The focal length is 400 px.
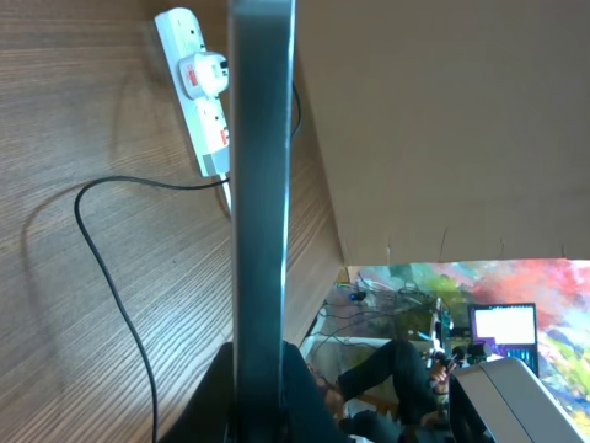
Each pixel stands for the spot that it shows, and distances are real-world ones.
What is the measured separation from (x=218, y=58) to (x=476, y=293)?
2312mm

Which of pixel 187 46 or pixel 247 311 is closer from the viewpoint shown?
pixel 247 311

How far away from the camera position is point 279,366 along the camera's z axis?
2.69 inches

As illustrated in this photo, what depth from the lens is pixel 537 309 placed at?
2269mm

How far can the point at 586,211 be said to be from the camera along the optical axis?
75.0 cm

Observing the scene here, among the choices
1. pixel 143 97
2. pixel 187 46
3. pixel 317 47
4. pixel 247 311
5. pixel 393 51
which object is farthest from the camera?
pixel 317 47

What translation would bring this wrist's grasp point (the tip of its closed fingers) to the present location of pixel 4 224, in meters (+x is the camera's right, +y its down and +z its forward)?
(-0.221, -0.032, 0.200)

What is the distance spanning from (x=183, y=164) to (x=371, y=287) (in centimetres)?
226.8

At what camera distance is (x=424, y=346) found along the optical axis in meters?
2.113

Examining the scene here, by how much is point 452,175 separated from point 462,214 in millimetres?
87

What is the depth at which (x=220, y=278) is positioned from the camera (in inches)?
21.36

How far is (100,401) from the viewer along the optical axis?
1.185 ft

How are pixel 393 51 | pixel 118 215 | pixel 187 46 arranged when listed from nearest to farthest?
pixel 118 215
pixel 187 46
pixel 393 51

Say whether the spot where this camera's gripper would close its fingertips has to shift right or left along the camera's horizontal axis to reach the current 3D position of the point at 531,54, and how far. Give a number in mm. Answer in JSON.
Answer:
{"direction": "right", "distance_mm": 389}

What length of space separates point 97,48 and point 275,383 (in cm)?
42.2

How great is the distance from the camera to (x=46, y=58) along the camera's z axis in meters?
0.334

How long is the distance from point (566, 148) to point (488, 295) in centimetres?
184.8

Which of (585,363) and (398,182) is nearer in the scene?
(398,182)

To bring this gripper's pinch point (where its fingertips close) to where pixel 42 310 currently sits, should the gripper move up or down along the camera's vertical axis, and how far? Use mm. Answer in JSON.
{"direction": "down", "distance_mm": 41}

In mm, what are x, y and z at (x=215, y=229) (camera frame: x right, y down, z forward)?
(-109, 11, 538)

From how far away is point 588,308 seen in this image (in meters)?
2.157

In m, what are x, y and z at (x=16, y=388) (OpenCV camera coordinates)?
(-0.220, 0.132, 0.294)

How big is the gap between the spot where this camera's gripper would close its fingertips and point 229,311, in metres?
0.475

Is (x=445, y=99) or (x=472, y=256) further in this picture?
(x=472, y=256)

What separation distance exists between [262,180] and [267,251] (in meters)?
0.011

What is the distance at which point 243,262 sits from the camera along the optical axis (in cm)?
6.2

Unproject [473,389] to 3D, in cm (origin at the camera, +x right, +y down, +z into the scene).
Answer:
(5.8, 5.5, 13.5)
